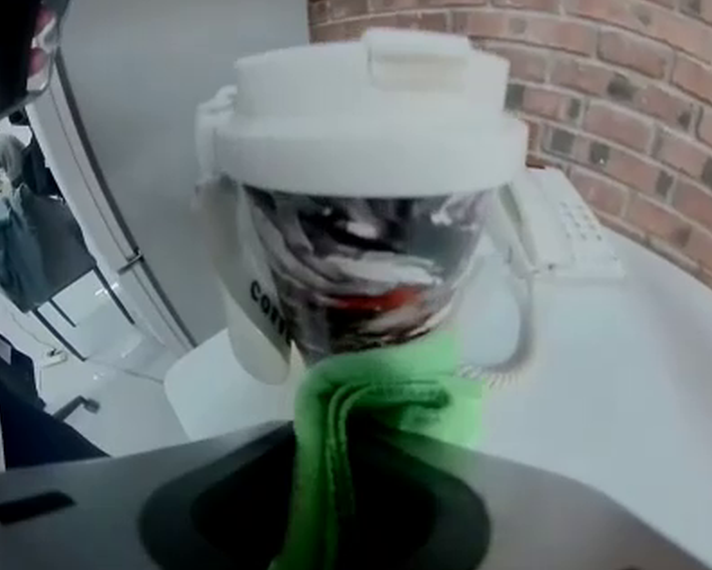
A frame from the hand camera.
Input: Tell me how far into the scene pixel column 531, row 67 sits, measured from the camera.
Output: 34.4 centimeters
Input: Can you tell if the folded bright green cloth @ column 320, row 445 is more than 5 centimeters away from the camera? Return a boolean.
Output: true
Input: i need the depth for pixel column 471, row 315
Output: 25.0 centimeters
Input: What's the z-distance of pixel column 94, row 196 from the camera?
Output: 31.0 centimeters
